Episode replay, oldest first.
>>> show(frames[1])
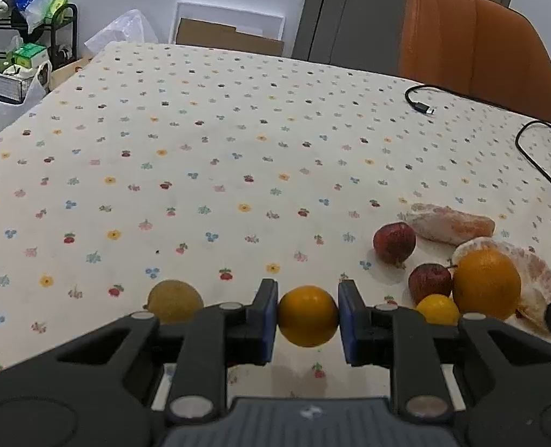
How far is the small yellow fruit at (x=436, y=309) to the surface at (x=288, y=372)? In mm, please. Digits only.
80
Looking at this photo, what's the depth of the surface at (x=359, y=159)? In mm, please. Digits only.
327
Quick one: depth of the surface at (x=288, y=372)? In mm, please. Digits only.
173
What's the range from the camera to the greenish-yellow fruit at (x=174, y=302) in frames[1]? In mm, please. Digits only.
165
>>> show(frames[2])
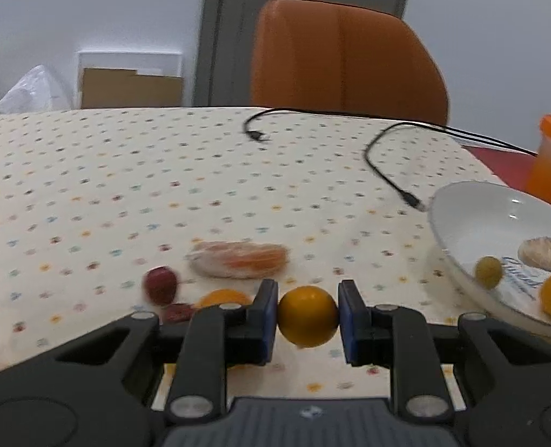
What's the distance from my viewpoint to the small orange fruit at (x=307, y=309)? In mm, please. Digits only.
132
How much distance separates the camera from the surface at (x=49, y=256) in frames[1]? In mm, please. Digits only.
194
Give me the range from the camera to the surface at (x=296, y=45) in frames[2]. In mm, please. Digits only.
633
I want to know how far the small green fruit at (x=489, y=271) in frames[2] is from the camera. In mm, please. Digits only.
285
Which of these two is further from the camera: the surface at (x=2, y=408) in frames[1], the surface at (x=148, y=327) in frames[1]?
surface at (x=148, y=327) in frames[1]
